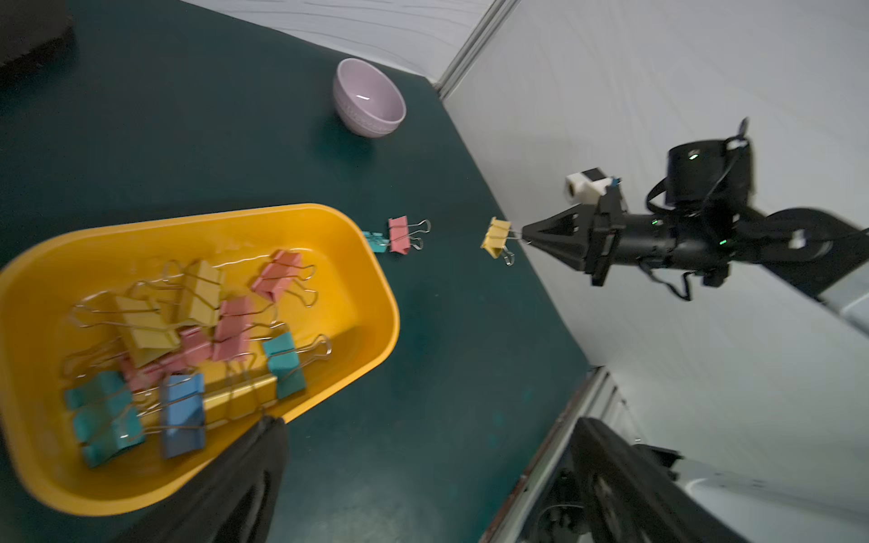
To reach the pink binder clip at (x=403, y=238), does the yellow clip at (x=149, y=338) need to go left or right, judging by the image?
right
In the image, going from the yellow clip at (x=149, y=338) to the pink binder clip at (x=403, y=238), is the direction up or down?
up
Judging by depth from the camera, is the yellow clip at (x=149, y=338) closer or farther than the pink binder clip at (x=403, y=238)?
closer
